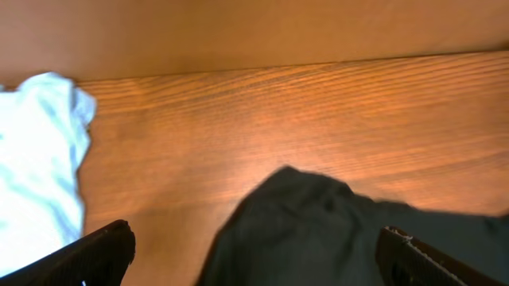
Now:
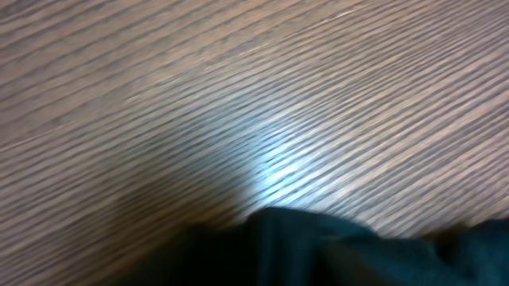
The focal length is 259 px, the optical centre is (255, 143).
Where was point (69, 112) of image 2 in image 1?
[263, 123]
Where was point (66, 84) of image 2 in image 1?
[263, 113]
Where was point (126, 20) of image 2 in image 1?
[287, 97]
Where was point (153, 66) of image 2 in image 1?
[292, 115]
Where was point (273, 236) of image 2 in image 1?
[319, 182]
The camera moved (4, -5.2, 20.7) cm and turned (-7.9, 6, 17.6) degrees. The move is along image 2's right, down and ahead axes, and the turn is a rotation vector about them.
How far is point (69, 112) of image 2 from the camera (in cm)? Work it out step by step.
Same point in image 1: (263, 123)
Lens distortion: small
With the camera's turn undone = (263, 123) rotated by (7.9, -6, -17.6) degrees = (224, 90)
Shift in x = 224 - 69 = 155 px
Pixels from centre = 224 - 255 = -31 px
Depth = (focal length * move right - pixels from centre * move ahead) / shift = (259 * 4 - (-31) * 20.7) / 155 = (1036 - (-641.7)) / 155 = 1677.7 / 155 = 10.8 cm
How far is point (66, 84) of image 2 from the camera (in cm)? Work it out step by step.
Same point in image 1: (263, 113)
Lens distortion: small
With the camera's turn undone = (263, 113) rotated by (7.9, -6, -17.6) degrees = (221, 79)
Shift in x = 221 - 66 = 155 px
Pixels from centre = 221 - 255 = -34 px
Depth = (focal length * move right - pixels from centre * move ahead) / shift = (259 * 4 - (-34) * 20.7) / 155 = (1036 - (-703.8)) / 155 = 1739.8 / 155 = 11.2 cm
